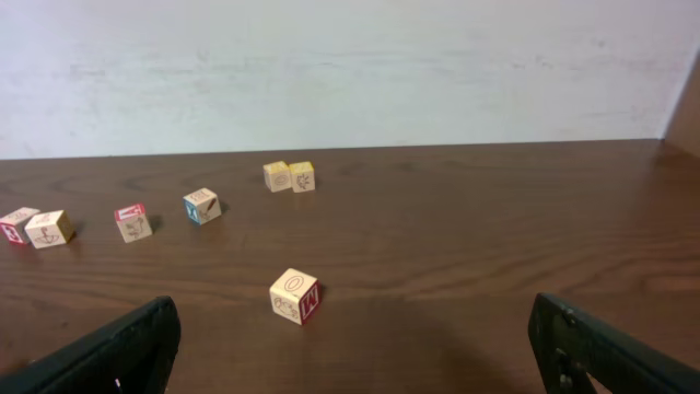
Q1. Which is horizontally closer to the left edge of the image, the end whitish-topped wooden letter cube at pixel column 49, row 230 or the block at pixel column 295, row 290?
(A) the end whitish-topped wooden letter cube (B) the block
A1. (A) the end whitish-topped wooden letter cube

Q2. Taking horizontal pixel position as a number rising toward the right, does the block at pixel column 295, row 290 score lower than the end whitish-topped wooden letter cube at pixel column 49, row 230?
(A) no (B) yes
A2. (A) no

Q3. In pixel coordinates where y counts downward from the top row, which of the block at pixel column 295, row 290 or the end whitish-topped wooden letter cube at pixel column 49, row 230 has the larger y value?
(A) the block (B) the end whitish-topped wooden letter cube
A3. (A) the block

